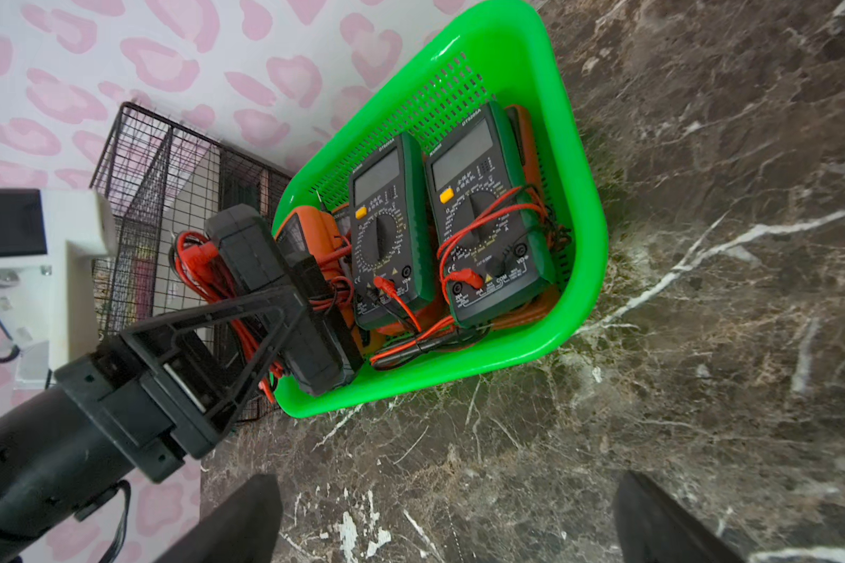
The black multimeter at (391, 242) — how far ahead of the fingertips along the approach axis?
23.3 cm

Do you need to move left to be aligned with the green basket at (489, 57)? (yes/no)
no

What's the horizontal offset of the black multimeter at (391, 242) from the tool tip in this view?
left: 4.9 cm

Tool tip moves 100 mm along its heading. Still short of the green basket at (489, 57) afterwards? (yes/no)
yes

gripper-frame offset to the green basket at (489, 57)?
right: 3.5 cm, up: 12.1 cm, forward: 29.6 cm

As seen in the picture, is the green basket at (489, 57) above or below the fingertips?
above

